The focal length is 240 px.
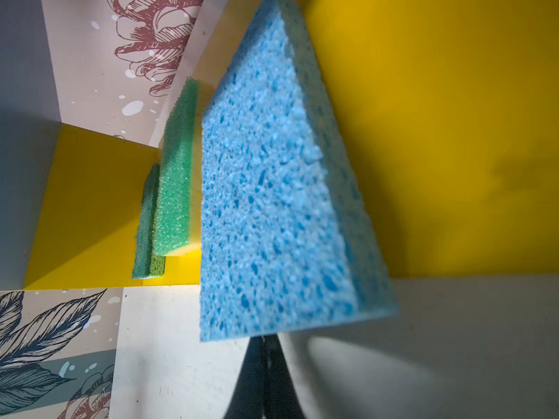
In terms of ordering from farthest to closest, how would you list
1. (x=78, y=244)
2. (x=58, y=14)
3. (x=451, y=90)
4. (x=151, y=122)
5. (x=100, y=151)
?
(x=151, y=122) > (x=58, y=14) > (x=100, y=151) > (x=78, y=244) > (x=451, y=90)

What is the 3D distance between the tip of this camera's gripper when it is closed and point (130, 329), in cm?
45.4

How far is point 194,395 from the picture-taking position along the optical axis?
0.167 metres

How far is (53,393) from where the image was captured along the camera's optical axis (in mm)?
499

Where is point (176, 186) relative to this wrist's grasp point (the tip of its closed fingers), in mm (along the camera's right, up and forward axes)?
(-65, 65, 62)

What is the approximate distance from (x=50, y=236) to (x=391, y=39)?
36.0 centimetres

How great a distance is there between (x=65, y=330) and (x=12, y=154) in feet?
1.896

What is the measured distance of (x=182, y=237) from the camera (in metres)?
0.140

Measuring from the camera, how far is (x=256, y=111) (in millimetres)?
88

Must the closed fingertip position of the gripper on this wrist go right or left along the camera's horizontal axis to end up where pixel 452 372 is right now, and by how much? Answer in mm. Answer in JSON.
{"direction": "right", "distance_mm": 47}

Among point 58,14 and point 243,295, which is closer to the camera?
point 243,295

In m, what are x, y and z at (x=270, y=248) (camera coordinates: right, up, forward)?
(-0.003, -0.011, 0.069)

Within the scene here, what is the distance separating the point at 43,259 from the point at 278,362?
320mm

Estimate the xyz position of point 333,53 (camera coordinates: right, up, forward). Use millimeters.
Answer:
(18, 50, 81)

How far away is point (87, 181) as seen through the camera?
0.287 m

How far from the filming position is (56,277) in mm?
254

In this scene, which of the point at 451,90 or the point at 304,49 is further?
the point at 304,49

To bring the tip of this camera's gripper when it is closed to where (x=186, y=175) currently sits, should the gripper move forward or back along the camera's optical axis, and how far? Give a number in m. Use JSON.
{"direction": "forward", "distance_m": 0.053}

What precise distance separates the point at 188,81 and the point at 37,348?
0.705 metres

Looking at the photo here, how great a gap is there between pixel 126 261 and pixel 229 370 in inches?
9.32

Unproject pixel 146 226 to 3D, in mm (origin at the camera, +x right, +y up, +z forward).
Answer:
(-141, -16, 241)

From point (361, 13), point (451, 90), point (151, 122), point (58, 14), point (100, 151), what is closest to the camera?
point (451, 90)

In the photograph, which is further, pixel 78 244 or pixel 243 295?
pixel 78 244

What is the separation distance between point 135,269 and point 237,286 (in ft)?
0.752

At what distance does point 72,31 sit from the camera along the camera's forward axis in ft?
1.155

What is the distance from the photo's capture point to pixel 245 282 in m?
0.075

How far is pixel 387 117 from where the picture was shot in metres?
0.063
